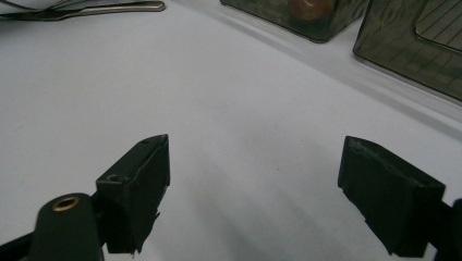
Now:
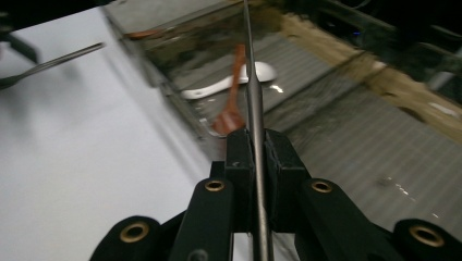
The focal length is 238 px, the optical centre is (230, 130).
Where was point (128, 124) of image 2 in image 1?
[186, 23]
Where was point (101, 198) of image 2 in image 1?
[180, 78]
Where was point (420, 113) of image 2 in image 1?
out of view
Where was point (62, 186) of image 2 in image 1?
[129, 76]
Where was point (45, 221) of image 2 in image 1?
[118, 105]
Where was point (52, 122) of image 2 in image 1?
[99, 34]
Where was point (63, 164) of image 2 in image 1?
[124, 60]
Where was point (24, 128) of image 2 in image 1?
[69, 42]
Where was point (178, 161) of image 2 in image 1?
[258, 40]
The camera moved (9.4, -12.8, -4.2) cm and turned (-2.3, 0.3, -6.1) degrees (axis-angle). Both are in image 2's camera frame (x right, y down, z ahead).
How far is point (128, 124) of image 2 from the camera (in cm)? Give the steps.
Same point in image 1: (186, 23)
Lens distortion: small
With the camera's turn undone = (186, 23) rotated by (2.3, -0.3, 6.1) degrees = (196, 7)
Disparity in y = 7 - 124 = -117 px
Pixels from centre = 7 - 130 = -123 px
Depth = (focal length × move down - pixels from centre × move ahead) / disparity = (238 × (-12.8) - (-123) × (-4.2)) / (-117) = (-3046.4 - 516.6) / (-117) = -3563 / (-117) = 30.5 cm
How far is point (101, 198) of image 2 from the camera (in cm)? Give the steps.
Same point in image 1: (180, 78)
Lens distortion: small
With the camera's turn undone = (180, 78) rotated by (2.3, -0.3, 6.1) degrees = (185, 63)
Disparity in y = 63 - 198 = -135 px
Pixels from centre = 63 - 130 = -67 px
Depth = (focal length × move down - pixels from centre × move ahead) / disparity = (238 × (-12.8) - (-67) × (-4.2)) / (-135) = (-3046.4 - 281.4) / (-135) = -3327.8 / (-135) = 24.7 cm
